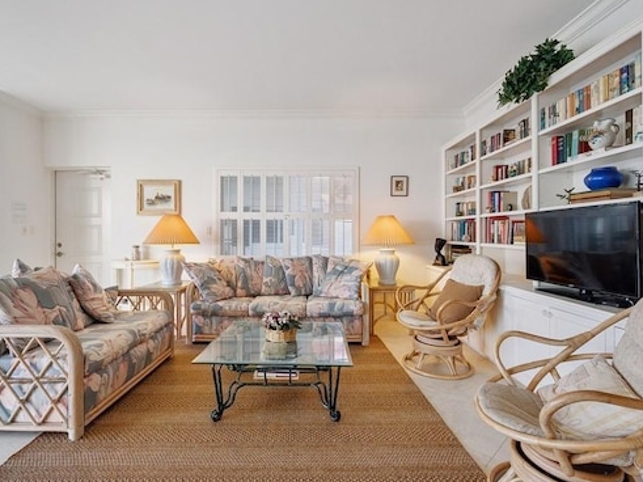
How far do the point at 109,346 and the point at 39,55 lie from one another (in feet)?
8.79

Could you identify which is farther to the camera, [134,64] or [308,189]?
[308,189]

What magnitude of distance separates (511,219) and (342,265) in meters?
1.70

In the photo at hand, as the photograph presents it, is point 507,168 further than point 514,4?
Yes

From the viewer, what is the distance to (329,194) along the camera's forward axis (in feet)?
14.6

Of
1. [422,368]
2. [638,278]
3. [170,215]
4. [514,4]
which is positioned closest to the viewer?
[638,278]

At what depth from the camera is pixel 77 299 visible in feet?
8.45

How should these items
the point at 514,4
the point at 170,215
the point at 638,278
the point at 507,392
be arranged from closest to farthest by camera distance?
the point at 507,392 < the point at 638,278 < the point at 514,4 < the point at 170,215

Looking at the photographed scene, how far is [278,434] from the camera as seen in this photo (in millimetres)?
1930

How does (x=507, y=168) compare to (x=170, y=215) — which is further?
(x=170, y=215)

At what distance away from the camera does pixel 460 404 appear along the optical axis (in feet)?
7.60

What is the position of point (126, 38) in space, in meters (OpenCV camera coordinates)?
(-1.55, -1.60, 2.65)

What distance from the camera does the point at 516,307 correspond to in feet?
8.73

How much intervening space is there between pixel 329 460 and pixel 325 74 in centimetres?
311

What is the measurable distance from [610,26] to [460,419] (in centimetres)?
277

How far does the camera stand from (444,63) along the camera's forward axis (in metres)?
3.16

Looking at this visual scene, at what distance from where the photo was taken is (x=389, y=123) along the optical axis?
4.42 m

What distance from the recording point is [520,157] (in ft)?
11.0

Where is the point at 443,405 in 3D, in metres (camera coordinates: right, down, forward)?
(0.78, 1.06, 2.30)

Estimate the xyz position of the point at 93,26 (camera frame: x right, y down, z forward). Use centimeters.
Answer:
(-170, -160, 249)

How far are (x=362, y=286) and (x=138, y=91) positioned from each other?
3.21 meters

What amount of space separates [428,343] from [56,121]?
16.9ft

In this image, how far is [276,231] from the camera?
4454 millimetres
